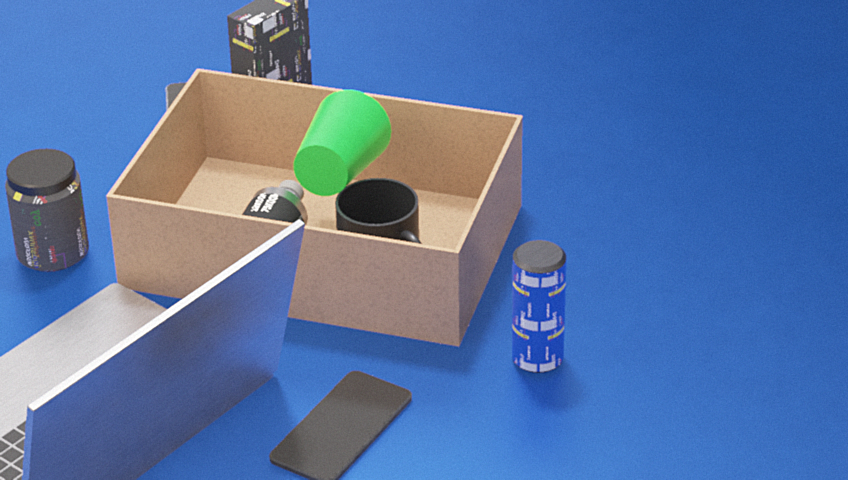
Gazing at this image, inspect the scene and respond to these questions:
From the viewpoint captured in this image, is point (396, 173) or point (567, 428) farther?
point (396, 173)

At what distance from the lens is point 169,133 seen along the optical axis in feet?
7.783

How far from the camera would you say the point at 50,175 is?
2.278m

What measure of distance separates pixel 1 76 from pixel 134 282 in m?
0.488

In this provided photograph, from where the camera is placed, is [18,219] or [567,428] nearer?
[567,428]

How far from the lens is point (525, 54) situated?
8.795 ft

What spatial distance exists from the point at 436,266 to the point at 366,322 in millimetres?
117

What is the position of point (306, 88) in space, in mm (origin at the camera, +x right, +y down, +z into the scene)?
(-131, -169, 2404)

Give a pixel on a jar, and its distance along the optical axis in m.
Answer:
(46,210), 2.278 m

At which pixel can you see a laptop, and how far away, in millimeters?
(143,371), 1941 millimeters

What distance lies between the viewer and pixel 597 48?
105.89 inches

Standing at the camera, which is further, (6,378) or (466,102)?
(466,102)

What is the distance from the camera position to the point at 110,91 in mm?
2627

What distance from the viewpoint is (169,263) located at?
2266mm

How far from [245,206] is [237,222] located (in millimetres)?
215

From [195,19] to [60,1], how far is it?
0.188 m

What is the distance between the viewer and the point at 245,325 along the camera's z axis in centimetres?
205.7

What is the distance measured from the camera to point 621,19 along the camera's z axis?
274.6cm

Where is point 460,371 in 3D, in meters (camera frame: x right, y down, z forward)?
(0.037, 0.134, 2.186)
